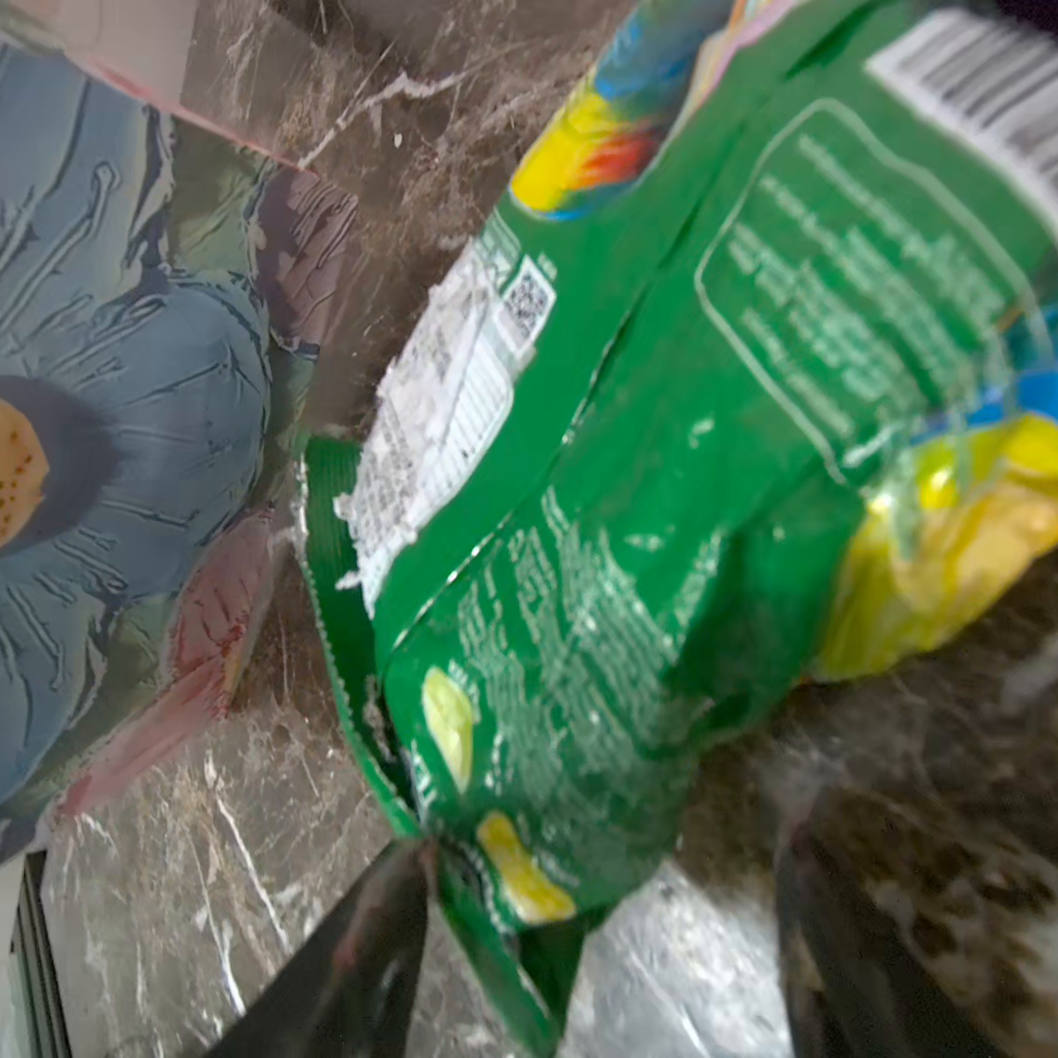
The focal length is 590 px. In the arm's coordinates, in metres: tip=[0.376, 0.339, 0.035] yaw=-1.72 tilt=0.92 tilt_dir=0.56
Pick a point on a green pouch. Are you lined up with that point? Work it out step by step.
Green pouch: pixel (671, 460)
Going straight down, the gripper lands at: (602, 863)
Gap right in the image ≈ 0.033 m
Gap up in the image ≈ 0.050 m
Image right, in the arm's axes = (cos(yaw), sin(yaw)) = (cos(-1.72), sin(-1.72)) = (-0.149, -0.989)
Image up, in the arm's axes = (-sin(yaw), cos(yaw)) = (0.989, -0.149)
Move = gap right × image right + gap up × image up = 0.033 × (-0.149, -0.989) + 0.050 × (0.989, -0.149) = (0.045, -0.040) m
New position = tip + move = (0.376, 0.339) + (0.045, -0.040) = (0.421, 0.299) m
Distance to move = √(0.045² + (-0.040)²) = 0.060 m
Lined up (within 0.02 m)? 0.060 ≥ 0.02, so no
